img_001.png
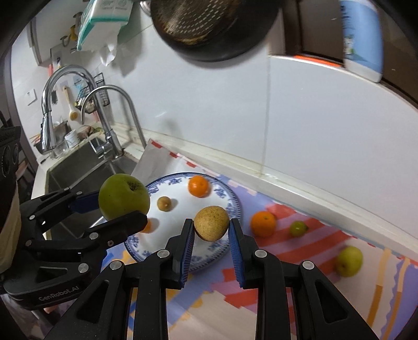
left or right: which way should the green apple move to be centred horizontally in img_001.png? right
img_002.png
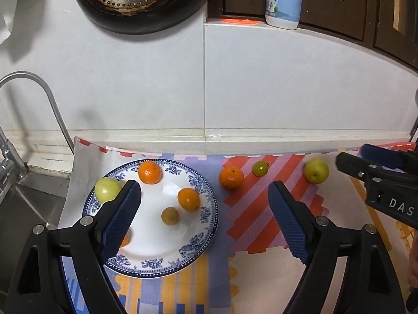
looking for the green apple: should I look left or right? right
